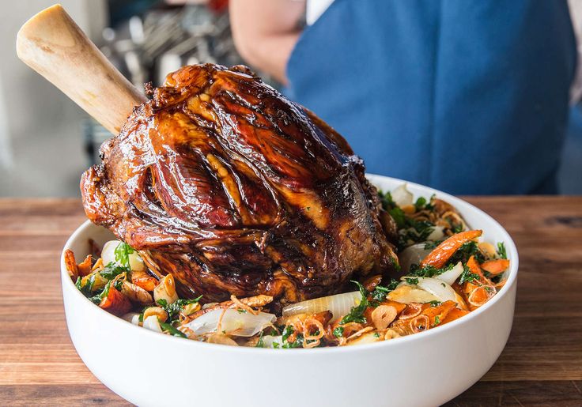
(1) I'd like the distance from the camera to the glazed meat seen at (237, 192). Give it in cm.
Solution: ~63 cm
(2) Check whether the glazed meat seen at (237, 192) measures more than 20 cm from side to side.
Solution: No
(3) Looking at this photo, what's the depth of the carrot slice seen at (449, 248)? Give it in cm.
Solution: ~71 cm
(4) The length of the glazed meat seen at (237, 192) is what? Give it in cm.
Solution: ~21 cm
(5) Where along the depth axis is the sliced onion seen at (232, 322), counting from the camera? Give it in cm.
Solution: ~63 cm
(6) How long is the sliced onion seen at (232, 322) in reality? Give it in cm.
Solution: ~6 cm
